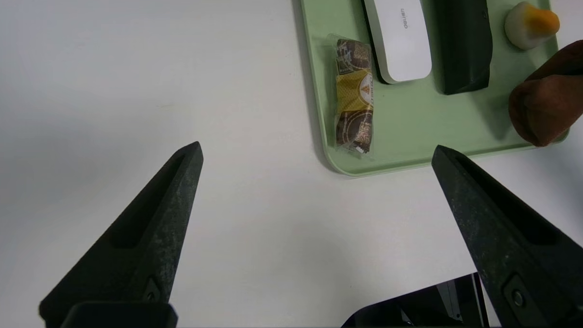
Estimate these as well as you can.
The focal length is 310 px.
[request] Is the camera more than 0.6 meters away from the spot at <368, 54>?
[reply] no
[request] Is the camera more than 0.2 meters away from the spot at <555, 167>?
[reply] yes
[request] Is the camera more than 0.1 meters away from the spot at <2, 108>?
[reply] yes
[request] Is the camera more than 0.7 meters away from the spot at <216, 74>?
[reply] no
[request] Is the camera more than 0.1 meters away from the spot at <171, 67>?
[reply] yes
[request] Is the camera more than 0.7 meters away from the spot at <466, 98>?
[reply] no
